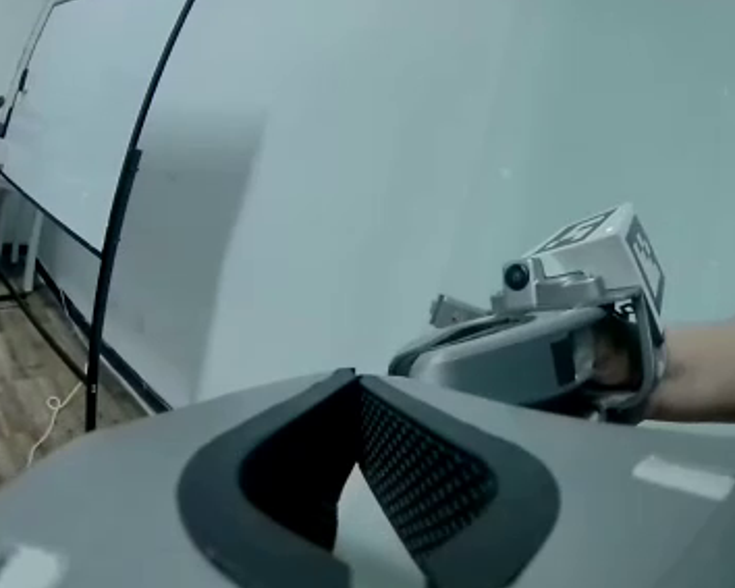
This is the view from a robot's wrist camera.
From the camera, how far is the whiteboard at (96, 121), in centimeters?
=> ~67.4cm
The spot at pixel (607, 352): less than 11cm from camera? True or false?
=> false
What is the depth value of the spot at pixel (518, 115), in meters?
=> ~0.760m
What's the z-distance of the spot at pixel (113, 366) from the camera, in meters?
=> ~1.483m
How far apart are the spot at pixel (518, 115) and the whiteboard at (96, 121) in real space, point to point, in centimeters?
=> ~129.0cm
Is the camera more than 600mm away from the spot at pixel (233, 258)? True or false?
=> true
